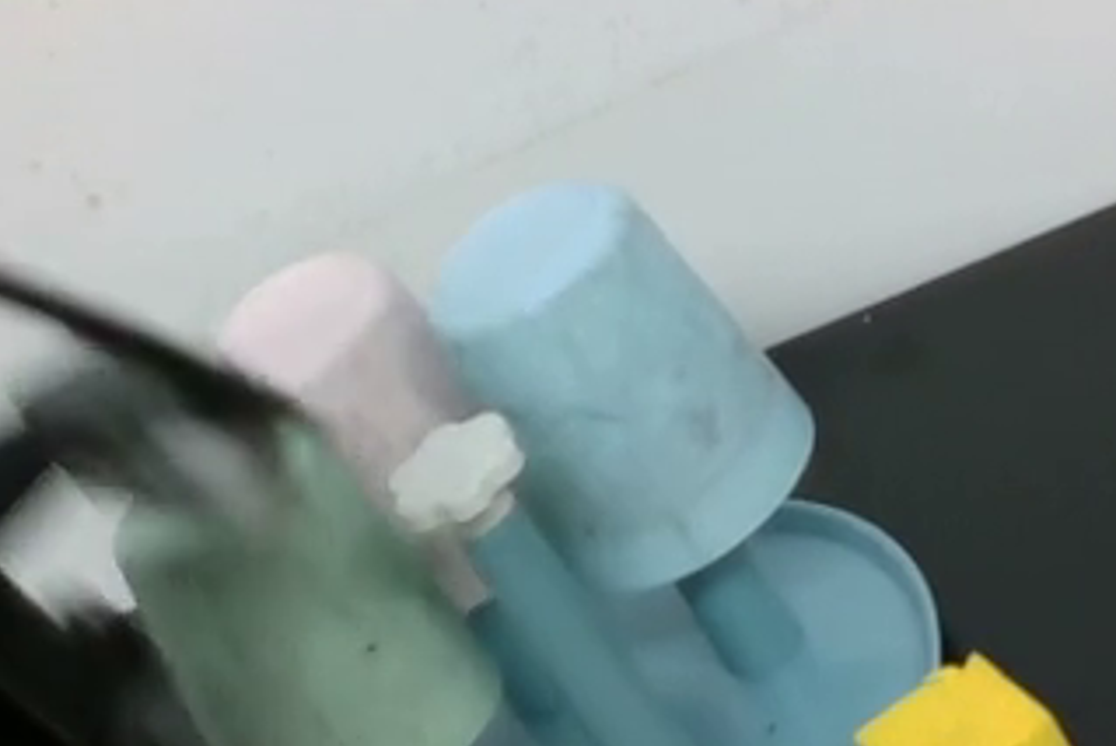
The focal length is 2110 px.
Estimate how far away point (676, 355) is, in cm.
43.3
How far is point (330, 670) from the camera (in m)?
0.396
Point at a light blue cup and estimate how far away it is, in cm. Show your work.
Location: (666, 443)
Opposite edges: (477, 228), (738, 544)
Size in pixels = sqrt((738 - 477)^2 + (544 - 228)^2) = 410 px
Actual size ≈ 8.6 cm
Depth = focal length * actual size / size in pixels = 2110 * 8.6 / 410 = 44.3 cm
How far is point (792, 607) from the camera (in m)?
0.478
